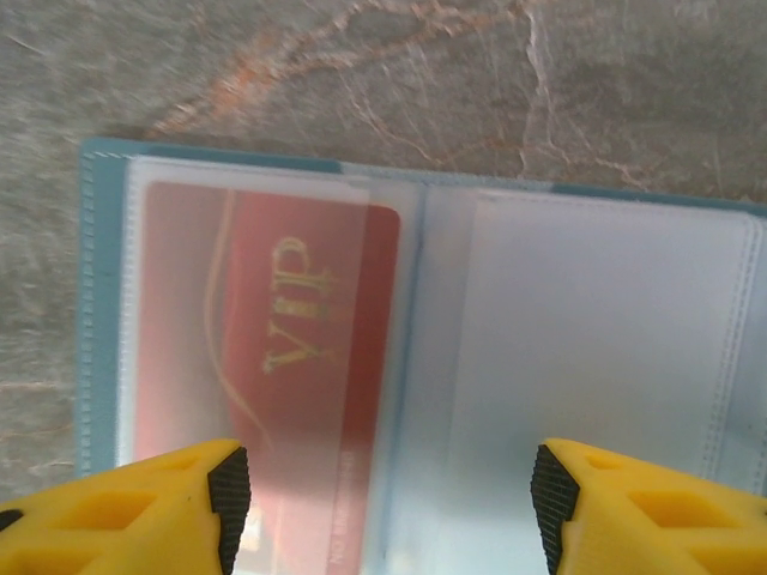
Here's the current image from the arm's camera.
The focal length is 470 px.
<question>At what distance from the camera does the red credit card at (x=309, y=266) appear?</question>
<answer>3.9 inches</answer>
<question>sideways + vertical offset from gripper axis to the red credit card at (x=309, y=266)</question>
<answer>left: 0.7 inches and up: 1.3 inches</answer>
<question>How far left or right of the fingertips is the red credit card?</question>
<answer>left: 0.7 inches</answer>
